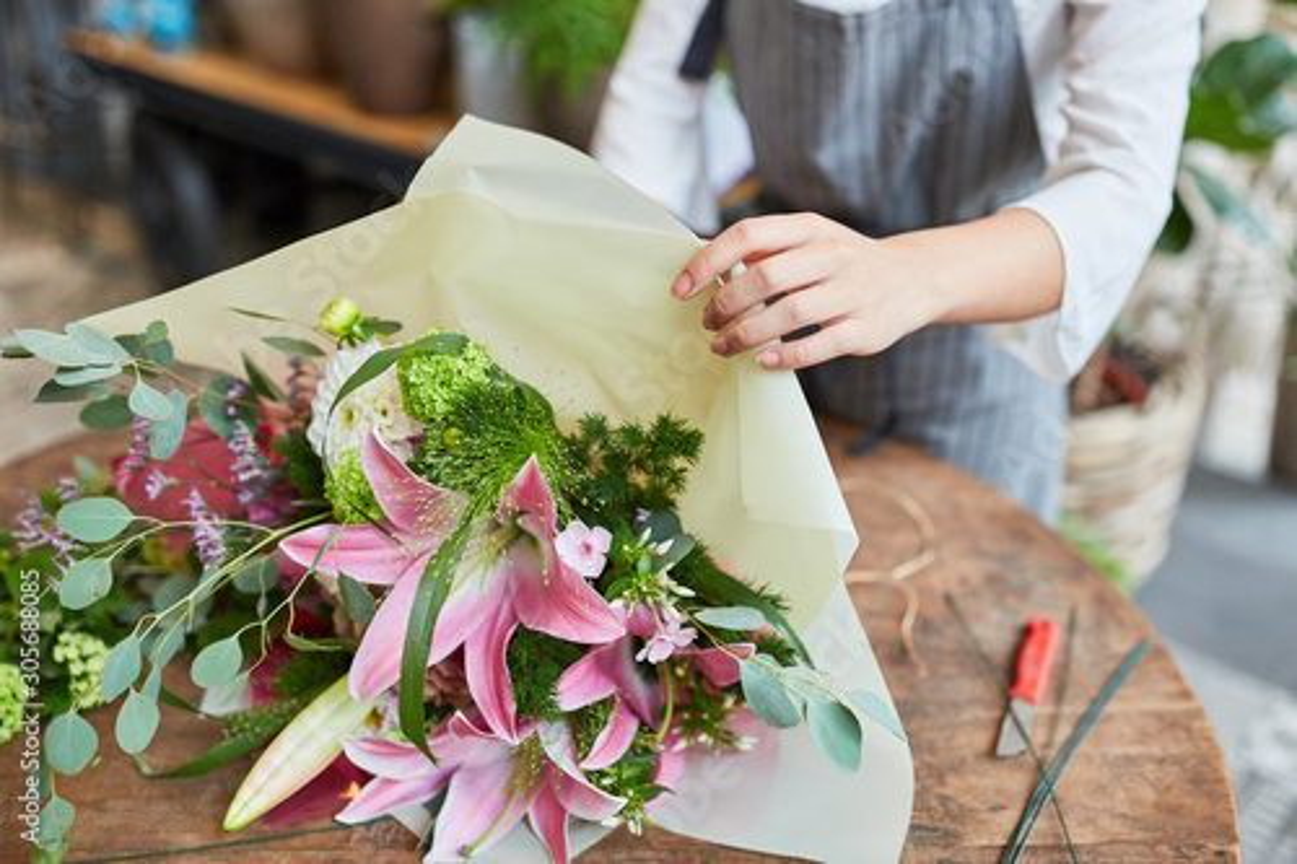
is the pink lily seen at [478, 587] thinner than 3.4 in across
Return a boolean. false
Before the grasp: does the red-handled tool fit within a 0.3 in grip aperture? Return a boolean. false
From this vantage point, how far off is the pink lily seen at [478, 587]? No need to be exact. approximately 40 in
